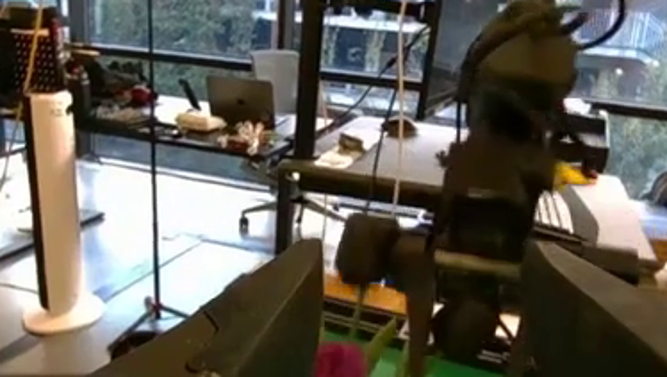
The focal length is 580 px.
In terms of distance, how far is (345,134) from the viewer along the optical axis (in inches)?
56.42

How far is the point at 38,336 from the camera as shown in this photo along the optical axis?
2.320 meters

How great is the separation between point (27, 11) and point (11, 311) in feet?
3.970

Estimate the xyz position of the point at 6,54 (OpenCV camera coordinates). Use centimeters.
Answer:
(-129.1, -53.1, 234.5)

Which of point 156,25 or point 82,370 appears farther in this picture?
point 156,25

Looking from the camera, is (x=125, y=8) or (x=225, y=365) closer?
(x=225, y=365)

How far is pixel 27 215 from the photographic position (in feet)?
10.777

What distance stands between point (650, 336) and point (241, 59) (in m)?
3.718

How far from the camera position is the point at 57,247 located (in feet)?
7.687

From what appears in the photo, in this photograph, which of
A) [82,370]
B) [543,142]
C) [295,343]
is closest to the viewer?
[295,343]

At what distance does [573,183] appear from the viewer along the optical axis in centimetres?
145.3

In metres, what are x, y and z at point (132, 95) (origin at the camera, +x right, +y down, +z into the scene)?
(-0.912, -0.426, 2.692)

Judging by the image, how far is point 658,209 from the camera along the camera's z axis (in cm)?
316.0

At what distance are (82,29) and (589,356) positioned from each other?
4.209 meters

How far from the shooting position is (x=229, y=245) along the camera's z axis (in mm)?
3191

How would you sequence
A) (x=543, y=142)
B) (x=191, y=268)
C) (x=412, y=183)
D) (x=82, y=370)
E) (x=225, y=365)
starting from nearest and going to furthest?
(x=225, y=365) → (x=543, y=142) → (x=412, y=183) → (x=82, y=370) → (x=191, y=268)

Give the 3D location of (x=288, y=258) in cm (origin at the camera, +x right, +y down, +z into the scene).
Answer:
(-0.7, 1.1, 9.6)

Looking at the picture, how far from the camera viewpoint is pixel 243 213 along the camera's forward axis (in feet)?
11.375

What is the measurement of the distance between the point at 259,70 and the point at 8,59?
1119 millimetres

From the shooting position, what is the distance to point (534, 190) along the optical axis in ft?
1.037

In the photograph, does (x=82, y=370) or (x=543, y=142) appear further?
(x=82, y=370)

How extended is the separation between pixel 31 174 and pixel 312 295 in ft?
7.943

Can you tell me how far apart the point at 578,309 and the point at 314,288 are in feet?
0.134
